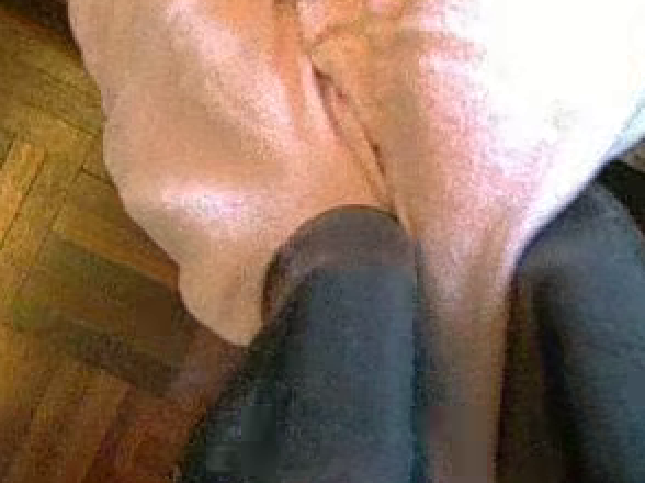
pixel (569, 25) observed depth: 0.083 metres
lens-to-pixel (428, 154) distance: 0.081 metres
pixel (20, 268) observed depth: 0.670 metres
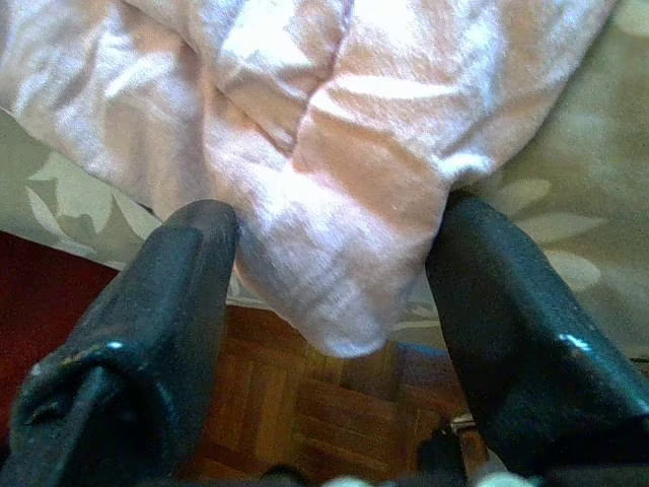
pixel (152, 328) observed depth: 0.056 metres
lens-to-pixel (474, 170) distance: 0.081 metres
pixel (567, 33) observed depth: 0.069 metres
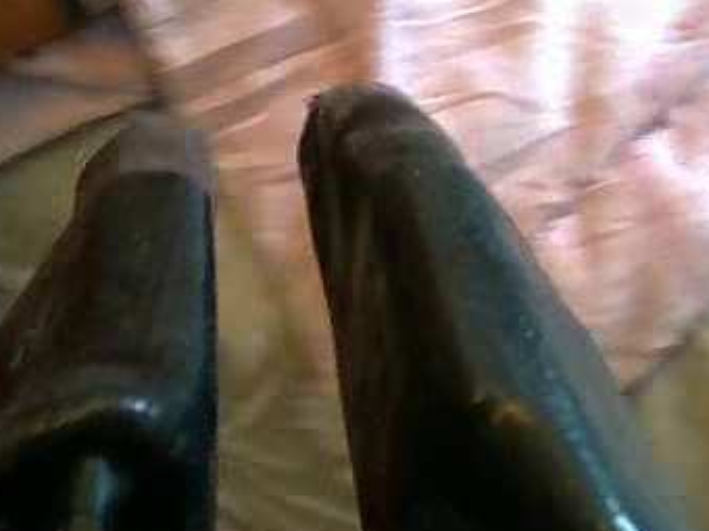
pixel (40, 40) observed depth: 0.259 metres
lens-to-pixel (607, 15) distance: 0.273 metres
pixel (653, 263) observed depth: 0.243 metres
